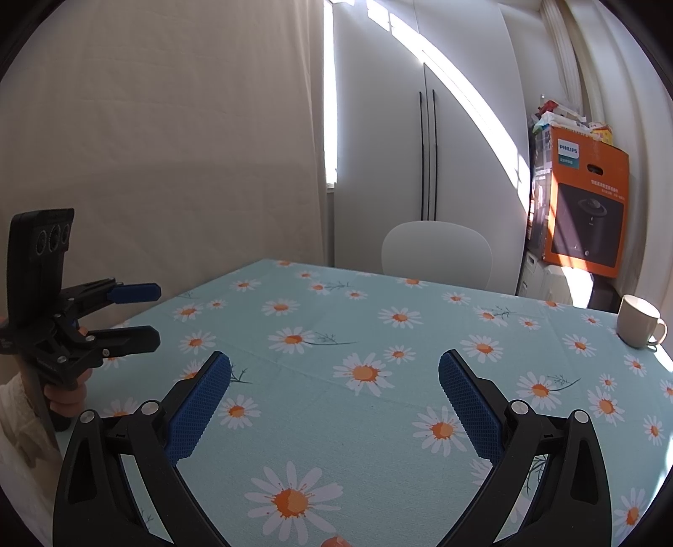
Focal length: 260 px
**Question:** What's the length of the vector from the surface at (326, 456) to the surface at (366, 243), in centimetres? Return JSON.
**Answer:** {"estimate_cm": 122.2}

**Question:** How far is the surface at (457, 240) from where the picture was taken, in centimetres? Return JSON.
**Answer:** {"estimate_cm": 80.0}

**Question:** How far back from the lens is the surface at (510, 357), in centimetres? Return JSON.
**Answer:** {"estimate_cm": 25.4}

